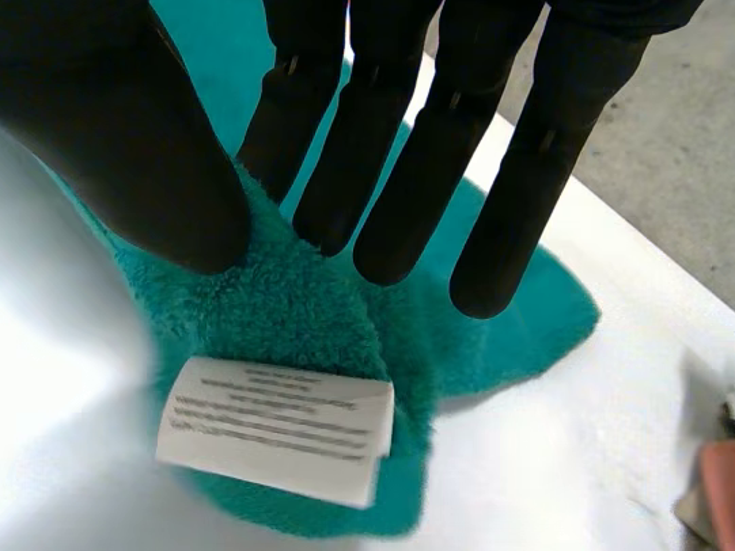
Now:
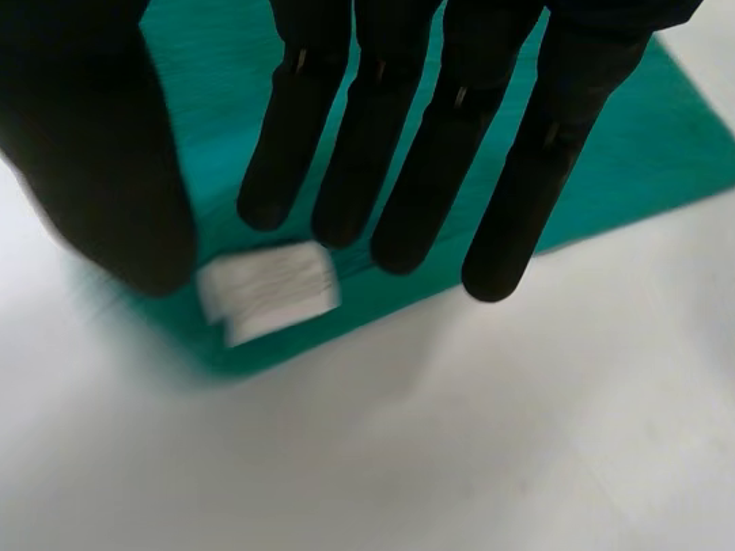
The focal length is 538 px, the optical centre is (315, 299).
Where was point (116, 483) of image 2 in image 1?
out of view
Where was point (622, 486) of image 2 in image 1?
out of view
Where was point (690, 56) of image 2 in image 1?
hidden
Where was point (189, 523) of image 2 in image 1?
out of view
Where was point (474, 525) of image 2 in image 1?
out of view
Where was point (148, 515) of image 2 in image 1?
out of view
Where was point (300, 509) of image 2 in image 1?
out of view
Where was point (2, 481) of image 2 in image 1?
out of view
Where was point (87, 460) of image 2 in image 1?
out of view
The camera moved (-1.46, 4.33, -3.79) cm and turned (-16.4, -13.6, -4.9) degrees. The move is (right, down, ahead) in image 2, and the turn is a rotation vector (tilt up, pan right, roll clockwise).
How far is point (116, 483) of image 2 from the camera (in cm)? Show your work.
Same point in image 1: out of view, so can't triangulate
Estimated depth ≈ 16.1 cm
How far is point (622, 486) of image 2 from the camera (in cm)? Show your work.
Same point in image 1: out of view, so can't triangulate
Estimated depth ≈ 21.1 cm
